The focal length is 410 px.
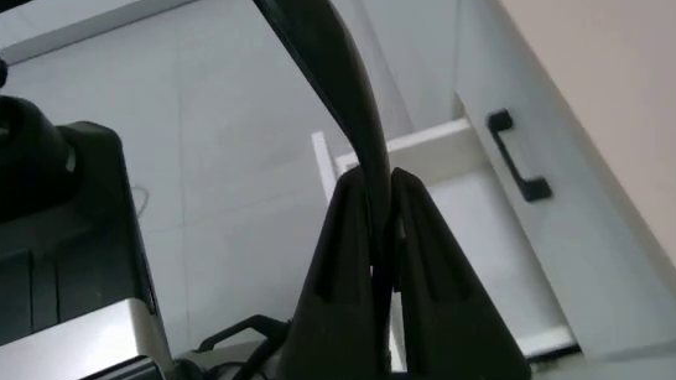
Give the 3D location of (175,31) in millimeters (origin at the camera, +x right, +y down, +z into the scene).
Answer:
(-652, -635, 1623)

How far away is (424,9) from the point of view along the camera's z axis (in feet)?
1.98

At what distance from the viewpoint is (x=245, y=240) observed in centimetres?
117.3

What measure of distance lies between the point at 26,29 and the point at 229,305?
149.4 cm

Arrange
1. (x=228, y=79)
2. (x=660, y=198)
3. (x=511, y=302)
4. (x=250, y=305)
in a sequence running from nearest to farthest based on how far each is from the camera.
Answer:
(x=660, y=198) < (x=511, y=302) < (x=250, y=305) < (x=228, y=79)

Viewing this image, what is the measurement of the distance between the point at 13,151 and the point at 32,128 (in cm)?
2.6

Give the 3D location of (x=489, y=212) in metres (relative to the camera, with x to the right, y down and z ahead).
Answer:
(0.254, 0.037, 0.670)

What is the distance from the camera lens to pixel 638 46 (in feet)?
0.91

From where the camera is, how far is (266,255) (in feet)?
3.73

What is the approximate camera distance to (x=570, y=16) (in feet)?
0.98

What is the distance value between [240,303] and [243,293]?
1.06 inches

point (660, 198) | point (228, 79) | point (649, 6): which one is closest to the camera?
point (660, 198)

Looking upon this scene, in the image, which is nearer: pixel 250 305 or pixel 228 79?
pixel 250 305

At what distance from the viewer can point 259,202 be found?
121.0cm

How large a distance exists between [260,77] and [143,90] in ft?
1.61

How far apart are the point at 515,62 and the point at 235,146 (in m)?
1.07

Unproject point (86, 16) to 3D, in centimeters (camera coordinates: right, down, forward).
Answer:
(-103.1, -71.0, 166.5)

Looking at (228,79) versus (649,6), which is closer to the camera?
(649,6)

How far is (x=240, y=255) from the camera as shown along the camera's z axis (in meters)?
1.16

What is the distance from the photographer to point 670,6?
287mm

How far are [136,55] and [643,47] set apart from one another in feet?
5.76

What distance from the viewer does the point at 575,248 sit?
37.2 centimetres
